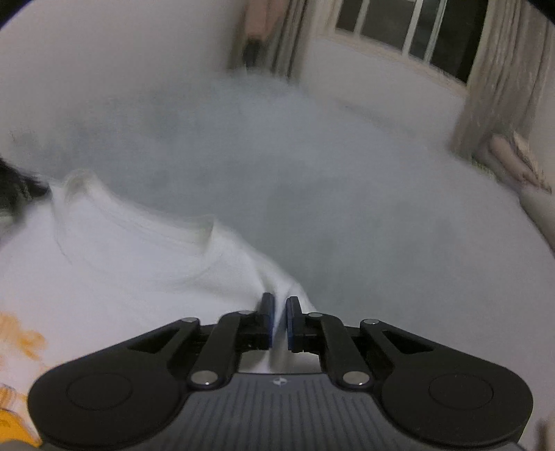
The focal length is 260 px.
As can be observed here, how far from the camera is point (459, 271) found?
0.864ft

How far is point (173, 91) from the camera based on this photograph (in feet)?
1.999

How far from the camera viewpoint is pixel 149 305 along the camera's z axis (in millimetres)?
124

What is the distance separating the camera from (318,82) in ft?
6.081

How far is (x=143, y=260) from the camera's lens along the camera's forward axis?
145mm

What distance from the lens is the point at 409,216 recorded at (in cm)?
33.6

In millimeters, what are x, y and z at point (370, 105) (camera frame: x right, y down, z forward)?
(764, -1138, 1844)

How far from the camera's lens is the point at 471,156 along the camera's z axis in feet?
5.337

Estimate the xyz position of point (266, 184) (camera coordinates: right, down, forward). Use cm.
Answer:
(-1.5, -6.6, 29.4)

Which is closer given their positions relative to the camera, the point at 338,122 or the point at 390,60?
the point at 338,122

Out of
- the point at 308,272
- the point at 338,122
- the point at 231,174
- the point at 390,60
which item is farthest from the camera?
the point at 390,60

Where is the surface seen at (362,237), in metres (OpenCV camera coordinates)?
(0.087, -0.004, 0.259)

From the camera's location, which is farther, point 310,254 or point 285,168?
point 285,168

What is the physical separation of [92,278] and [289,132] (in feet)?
1.534

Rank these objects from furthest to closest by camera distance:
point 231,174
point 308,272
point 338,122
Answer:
point 338,122, point 231,174, point 308,272

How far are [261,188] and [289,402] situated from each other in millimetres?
253

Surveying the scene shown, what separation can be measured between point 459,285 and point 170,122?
0.505m

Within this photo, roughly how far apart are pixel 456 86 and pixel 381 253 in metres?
2.359

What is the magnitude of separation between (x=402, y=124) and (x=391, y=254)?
2.100m

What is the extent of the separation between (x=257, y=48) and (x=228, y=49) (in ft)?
0.846

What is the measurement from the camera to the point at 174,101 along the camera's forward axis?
525mm

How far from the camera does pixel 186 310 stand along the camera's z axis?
0.128 metres

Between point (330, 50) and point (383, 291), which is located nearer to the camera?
point (383, 291)
